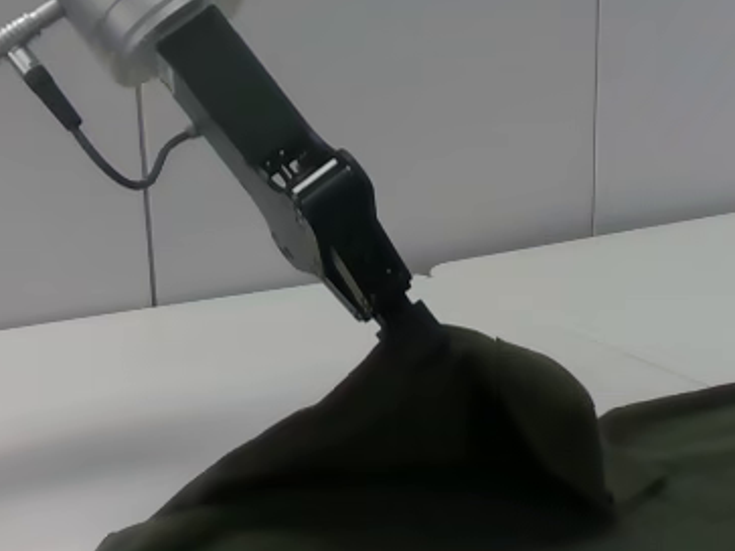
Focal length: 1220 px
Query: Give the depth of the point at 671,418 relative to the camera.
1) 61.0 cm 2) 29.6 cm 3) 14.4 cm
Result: 1
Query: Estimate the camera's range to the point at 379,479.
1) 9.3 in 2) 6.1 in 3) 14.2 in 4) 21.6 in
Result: 4
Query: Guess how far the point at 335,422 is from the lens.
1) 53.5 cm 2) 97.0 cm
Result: 1
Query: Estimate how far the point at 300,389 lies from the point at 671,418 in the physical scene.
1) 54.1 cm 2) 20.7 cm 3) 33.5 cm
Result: 2
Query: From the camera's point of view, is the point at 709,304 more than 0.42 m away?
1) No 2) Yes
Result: 2
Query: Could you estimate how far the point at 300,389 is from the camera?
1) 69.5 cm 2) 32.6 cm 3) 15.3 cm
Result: 1
